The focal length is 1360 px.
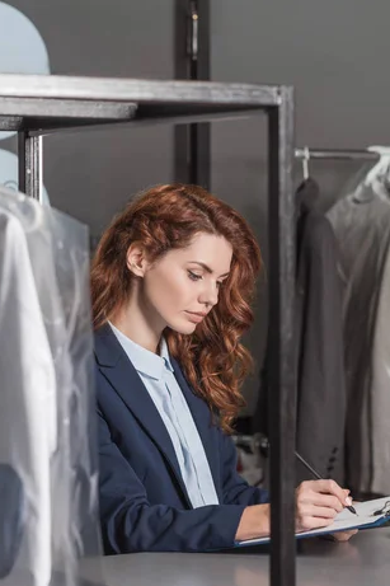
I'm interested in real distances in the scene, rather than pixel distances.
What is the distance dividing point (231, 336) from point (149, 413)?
40cm

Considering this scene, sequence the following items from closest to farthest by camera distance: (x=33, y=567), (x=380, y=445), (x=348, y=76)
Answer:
(x=33, y=567)
(x=380, y=445)
(x=348, y=76)

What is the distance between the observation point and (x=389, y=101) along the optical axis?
4.35 metres

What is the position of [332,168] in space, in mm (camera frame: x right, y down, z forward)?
(421, -382, 4192)

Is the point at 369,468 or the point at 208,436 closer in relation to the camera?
the point at 208,436

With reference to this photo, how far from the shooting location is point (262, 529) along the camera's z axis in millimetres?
2146

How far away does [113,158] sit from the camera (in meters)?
4.02

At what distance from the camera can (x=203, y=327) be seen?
276 centimetres

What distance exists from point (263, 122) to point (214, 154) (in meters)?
0.21

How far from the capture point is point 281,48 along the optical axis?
14.0 feet

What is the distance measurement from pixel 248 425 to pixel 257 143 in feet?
2.88

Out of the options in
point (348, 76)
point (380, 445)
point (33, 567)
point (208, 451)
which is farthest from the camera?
point (348, 76)

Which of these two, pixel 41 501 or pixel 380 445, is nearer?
pixel 41 501

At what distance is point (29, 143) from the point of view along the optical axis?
2.15 m

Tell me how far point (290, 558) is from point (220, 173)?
2.76m

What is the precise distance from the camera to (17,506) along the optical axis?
1380 millimetres

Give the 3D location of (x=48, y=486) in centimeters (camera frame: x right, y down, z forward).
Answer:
(-15, 20, 138)

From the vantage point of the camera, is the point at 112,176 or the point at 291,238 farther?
the point at 112,176

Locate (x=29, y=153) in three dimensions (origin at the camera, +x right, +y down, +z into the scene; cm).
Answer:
(-26, -22, 214)

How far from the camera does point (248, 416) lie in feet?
13.4

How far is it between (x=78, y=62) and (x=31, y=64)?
18 cm

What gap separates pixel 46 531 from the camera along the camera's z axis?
1376mm

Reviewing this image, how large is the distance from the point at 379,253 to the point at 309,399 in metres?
0.47
